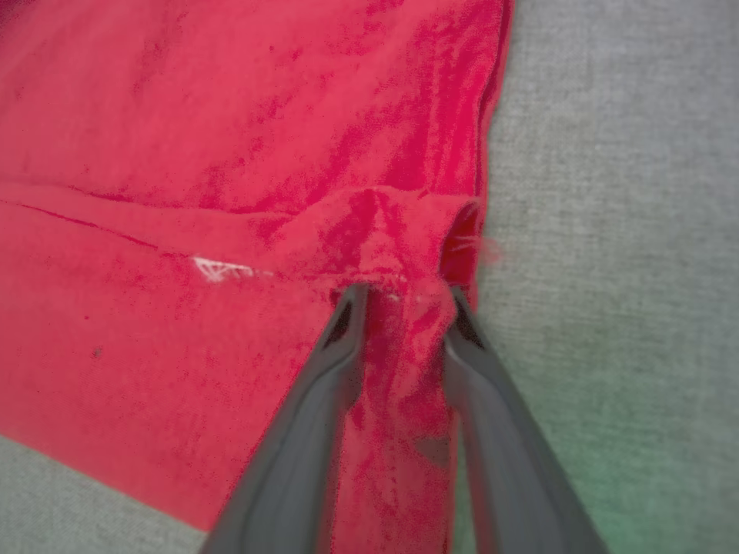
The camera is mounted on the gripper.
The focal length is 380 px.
Q1. Going by depth from the camera, is the surface at (460, 210) the nearer one relative to the small white logo located at (221, 270)? (Y/N)
A1. Y

Q2. Guess how far the surface at (528, 216) is from the lens.
A2. It's about 9.5cm away.

Q3. Which one is deeper in the image, the surface at (257, 68) or the surface at (732, 445)?
A3. The surface at (257, 68) is further away.

Q4. distance camera the surface at (336, 171)
A4. Looks like 10.9cm.

Q5. How far does the camera sit from the surface at (519, 53)?
A5. Around 10.5cm.

